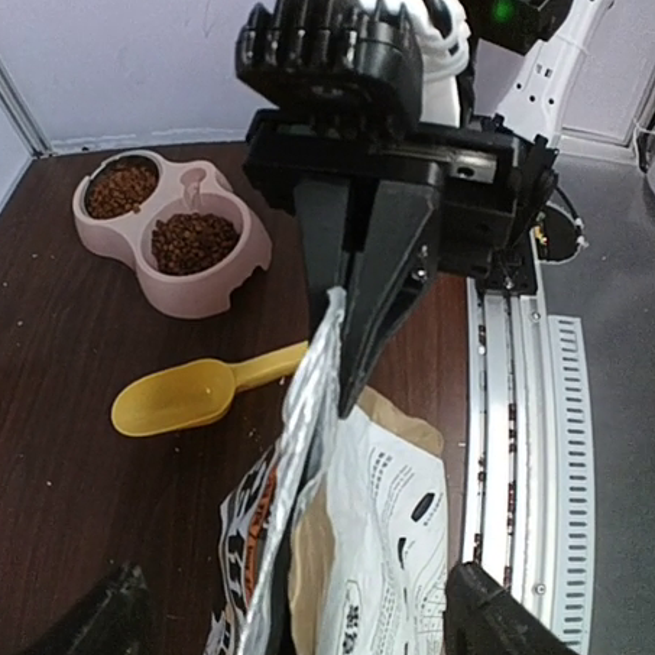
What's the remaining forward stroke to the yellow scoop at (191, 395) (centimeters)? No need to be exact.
Roughly 33 cm.
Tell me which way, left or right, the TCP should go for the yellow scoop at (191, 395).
From what I can see, left.
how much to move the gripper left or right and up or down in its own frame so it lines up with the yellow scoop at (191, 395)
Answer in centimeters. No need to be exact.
Shift 10 cm left and 15 cm down.
